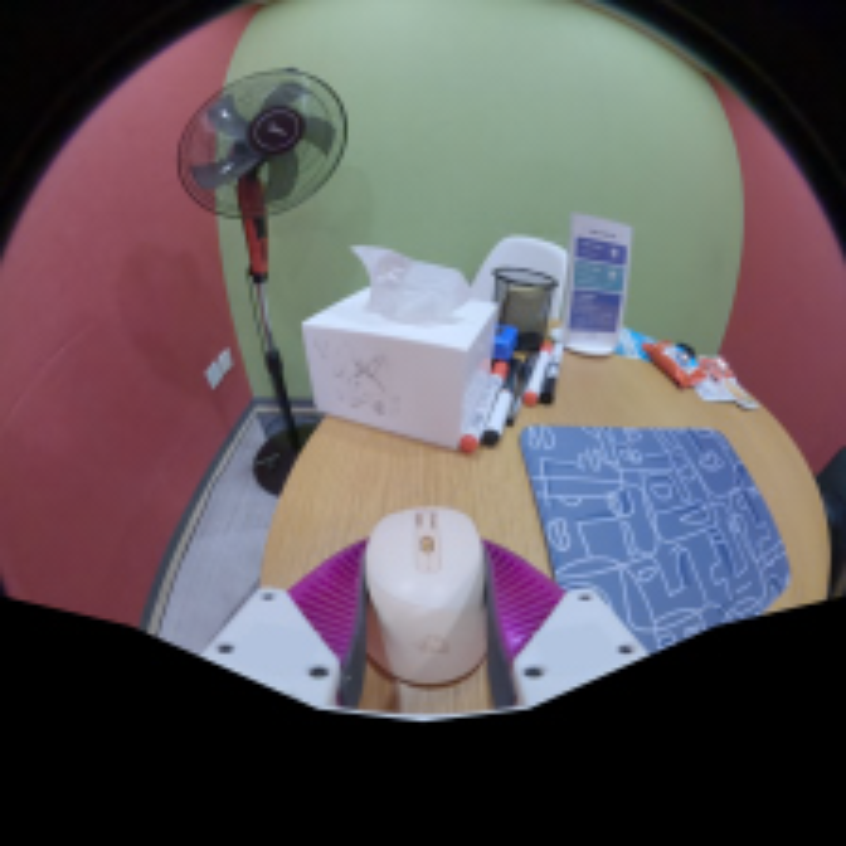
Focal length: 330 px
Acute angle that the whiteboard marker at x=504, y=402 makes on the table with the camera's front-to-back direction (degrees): 22
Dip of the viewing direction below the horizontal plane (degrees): 39
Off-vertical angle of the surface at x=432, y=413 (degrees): 1
